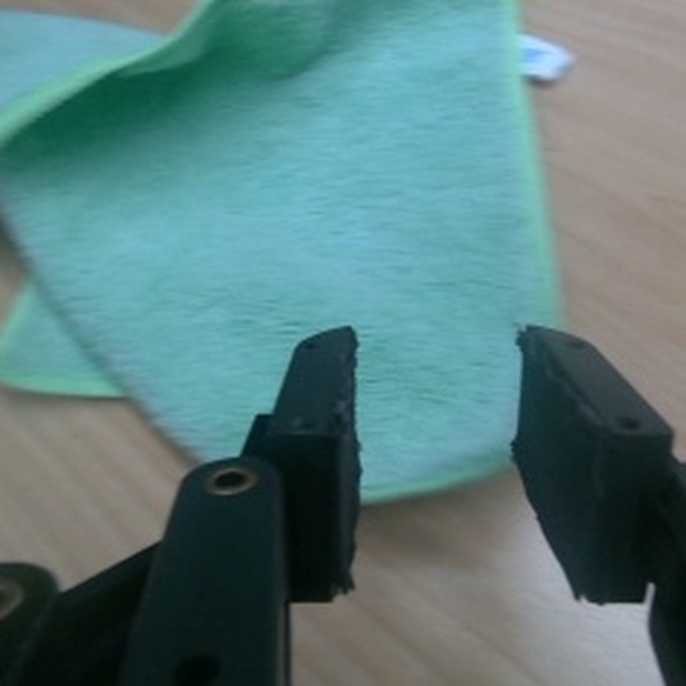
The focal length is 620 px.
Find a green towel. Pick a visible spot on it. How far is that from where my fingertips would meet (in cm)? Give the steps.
Where the fingertips would meet: pixel (434, 378), depth: about 11.2 cm
Green towel: pixel (261, 178), depth: about 22.9 cm
Ahead = object depth - fingertip depth = 22.9 - 11.2 = 11.7 cm
Right of the fingertips: about -5.4 cm
Down from the fingertips: about -6.7 cm
Straight-line distance = sqrt(ahead^2 + right^2 + down^2) = sqrt(11.7^2 + (-5.4)^2 + (-6.7)^2) = 14.5 cm
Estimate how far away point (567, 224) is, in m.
0.209
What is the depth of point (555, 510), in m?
0.089
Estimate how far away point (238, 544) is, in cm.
6.1
